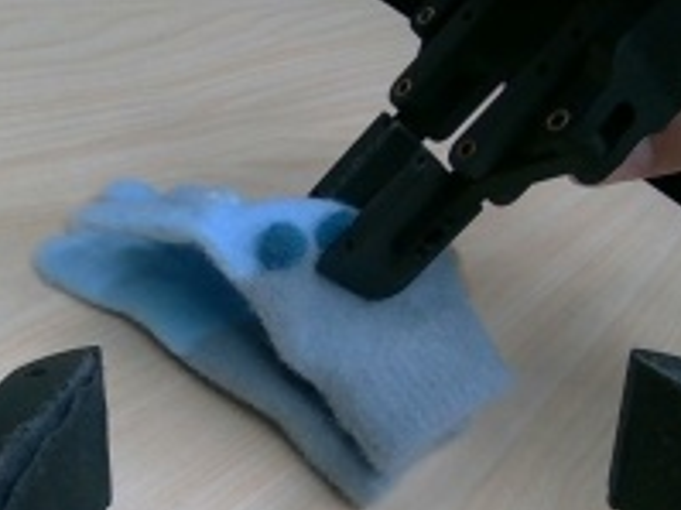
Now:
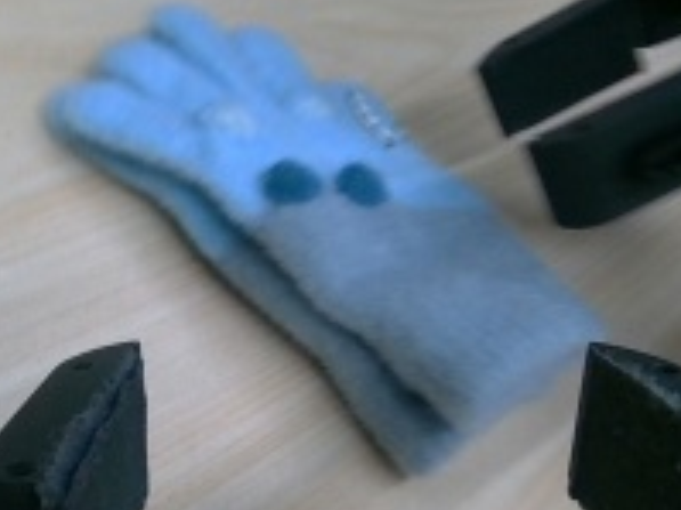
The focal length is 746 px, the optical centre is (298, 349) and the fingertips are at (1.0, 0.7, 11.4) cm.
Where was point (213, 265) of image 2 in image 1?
[182, 360]
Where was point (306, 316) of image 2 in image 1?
[266, 382]
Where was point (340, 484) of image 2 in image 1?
out of view
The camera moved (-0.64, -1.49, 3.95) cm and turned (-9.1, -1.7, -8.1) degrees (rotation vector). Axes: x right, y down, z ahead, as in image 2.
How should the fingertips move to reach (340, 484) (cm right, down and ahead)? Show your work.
In image 1: out of view, so can't triangulate
Estimated depth ≈ 15.7 cm
Right of the camera = (x − centre x) × depth / focal length = (340 − 298) × 15.7 / 746 = 0.9 cm
Down from the camera = (y − centre y) × depth / focal length = (484 − 349) × 15.7 / 746 = 2.8 cm
From the fingertips = (right, down, depth) − fingertips = (0.9, 2.8, 15.7) − (1.0, 0.7, 11.4) = (-0.1, 2.1, 4.3) cm
Is that point where the fingertips would close? no
